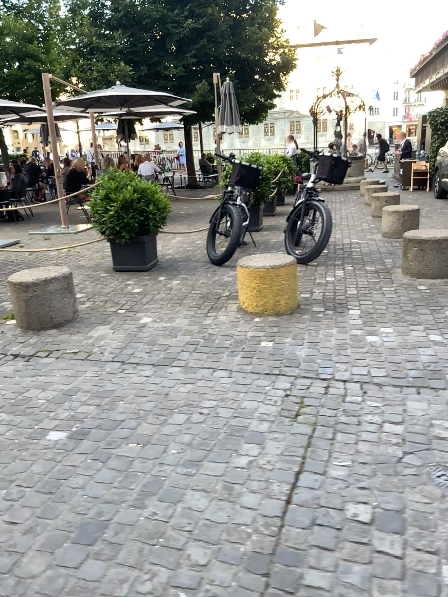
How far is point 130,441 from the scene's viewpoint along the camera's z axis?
7.68 ft

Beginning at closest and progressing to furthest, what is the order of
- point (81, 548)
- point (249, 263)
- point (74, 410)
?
point (81, 548)
point (74, 410)
point (249, 263)

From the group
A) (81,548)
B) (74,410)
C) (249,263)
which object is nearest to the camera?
(81,548)

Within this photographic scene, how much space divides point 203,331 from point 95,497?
1.92m

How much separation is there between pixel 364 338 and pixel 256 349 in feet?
2.52

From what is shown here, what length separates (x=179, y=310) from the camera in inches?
169

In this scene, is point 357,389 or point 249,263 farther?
point 249,263

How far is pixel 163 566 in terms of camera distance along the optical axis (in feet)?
5.28

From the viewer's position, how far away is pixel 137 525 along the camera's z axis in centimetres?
179

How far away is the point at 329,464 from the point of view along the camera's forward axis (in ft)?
6.87

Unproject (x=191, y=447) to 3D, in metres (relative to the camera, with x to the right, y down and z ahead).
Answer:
(-0.14, 0.71, 2.27)

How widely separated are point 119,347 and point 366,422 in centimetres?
185

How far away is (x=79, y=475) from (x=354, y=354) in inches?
74.6

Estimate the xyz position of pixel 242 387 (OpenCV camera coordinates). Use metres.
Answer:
(0.11, 0.55, 2.86)

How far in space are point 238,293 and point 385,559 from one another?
2.61m

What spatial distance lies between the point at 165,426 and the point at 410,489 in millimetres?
1149

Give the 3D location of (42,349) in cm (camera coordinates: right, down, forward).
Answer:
(-131, 42, 360)

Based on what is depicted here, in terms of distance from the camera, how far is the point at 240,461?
214cm

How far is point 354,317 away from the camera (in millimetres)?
3895

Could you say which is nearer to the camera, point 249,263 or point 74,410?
point 74,410

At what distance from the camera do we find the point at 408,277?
480 cm

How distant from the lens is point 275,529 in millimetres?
1736
